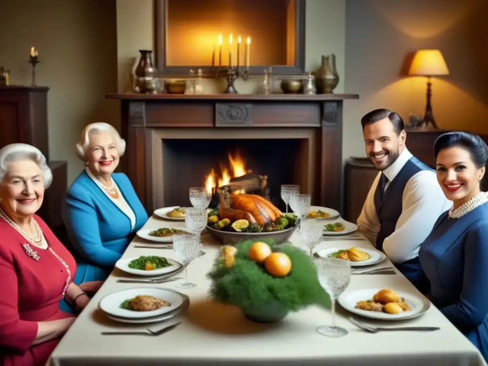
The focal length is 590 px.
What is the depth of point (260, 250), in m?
1.438
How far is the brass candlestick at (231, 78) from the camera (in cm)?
427.3
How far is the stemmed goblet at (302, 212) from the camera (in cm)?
242.4
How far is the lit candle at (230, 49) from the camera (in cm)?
441.0
